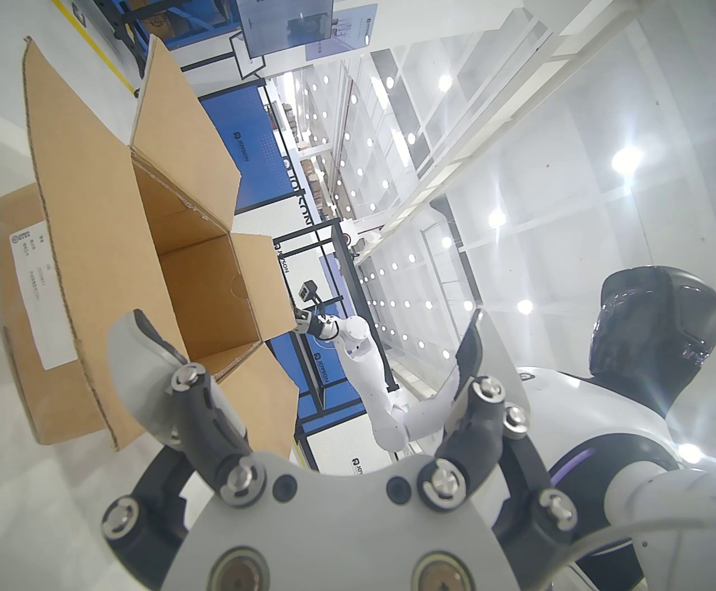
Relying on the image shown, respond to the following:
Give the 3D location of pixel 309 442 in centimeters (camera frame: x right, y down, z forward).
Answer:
(-40.1, 174.0, 323.0)

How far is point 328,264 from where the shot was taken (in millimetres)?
3308

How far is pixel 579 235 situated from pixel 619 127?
1490 mm

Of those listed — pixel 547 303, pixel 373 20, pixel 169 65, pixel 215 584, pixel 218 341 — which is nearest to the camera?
pixel 215 584

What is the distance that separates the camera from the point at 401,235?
23.625 ft

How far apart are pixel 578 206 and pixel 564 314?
166.2 cm

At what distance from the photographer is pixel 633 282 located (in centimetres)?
45.3

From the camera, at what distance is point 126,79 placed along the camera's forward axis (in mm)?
1934

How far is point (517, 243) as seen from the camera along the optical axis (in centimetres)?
470.1

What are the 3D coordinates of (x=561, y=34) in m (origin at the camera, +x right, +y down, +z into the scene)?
(2.673, -3.234, 2.856)

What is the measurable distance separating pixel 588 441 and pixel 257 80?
4.188 metres

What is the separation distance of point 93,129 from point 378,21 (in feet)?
13.360

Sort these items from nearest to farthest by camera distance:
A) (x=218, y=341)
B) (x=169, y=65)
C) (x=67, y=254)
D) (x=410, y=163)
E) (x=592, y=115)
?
(x=67, y=254) → (x=169, y=65) → (x=218, y=341) → (x=592, y=115) → (x=410, y=163)

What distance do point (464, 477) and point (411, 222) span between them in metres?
7.234

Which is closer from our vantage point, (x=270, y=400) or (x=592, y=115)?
(x=270, y=400)

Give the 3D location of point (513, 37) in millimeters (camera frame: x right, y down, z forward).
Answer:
(2373, -3643, 3379)

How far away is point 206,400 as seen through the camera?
0.248 feet

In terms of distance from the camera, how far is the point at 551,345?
443.7cm

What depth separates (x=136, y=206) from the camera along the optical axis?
19.8cm

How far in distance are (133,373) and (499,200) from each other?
5.935 m

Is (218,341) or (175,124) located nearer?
(175,124)

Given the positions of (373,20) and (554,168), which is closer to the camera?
(373,20)

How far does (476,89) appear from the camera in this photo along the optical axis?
13.576 ft
